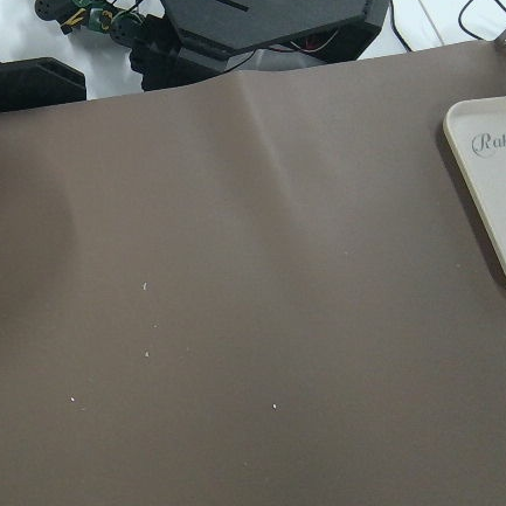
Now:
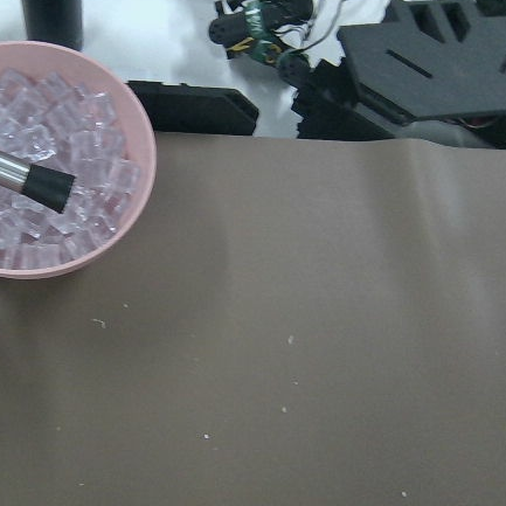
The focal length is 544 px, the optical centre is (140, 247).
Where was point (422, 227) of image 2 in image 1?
[261, 154]
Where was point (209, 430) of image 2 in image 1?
[74, 392]
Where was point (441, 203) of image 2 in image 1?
[276, 128]
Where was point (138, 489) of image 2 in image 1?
[12, 466]
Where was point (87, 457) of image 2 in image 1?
out of view
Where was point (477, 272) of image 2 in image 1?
[320, 186]
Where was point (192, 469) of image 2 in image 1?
[64, 435]
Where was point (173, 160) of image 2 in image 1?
[5, 139]
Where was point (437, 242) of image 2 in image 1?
[278, 165]
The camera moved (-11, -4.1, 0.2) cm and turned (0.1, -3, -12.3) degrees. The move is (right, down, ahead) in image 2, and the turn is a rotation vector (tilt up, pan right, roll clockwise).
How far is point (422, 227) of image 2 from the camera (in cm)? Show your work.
In image 1: (261, 154)
Lens distortion: small
Without the rotation = (261, 154) rotated by (-0.1, 3, 12.3) degrees = (308, 185)
Shift in x = 308 - 422 = -114 px
Pixels from centre = 308 - 140 = 168 px
Depth = (focal length * move right - pixels from centre * move ahead) / shift = (544 * (-11) - 168 * 0.2) / (-114) = (-5984 - 33.6) / (-114) = -6017.6 / (-114) = 52.8 cm
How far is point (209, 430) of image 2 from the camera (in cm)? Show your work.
In image 1: (74, 392)
Lens distortion: small
Without the rotation = (74, 392) rotated by (-0.1, 3, 12.3) degrees = (73, 378)
Shift in x = 73 - 209 = -136 px
Pixels from centre = 73 - 140 = -67 px
Depth = (focal length * move right - pixels from centre * move ahead) / shift = (544 * (-11) - (-67) * 0.2) / (-136) = (-5984 - (-13.4)) / (-136) = -5970.6 / (-136) = 43.9 cm
